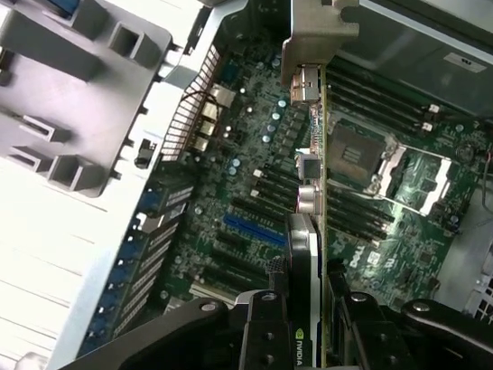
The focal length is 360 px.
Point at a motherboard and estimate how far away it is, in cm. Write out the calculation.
Pixel: (400, 177)
Edges: (184, 159), (448, 247)
Size in pixels = √((448 − 184)² + (247 − 159)²) = 278 px
Actual size ≈ 30.3 cm
Depth = focal length × actual size ÷ size in pixels = 360 × 30.3 ÷ 278 = 39.2 cm
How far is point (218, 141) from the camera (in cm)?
37.3
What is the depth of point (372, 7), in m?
0.239
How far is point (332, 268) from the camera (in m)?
0.147
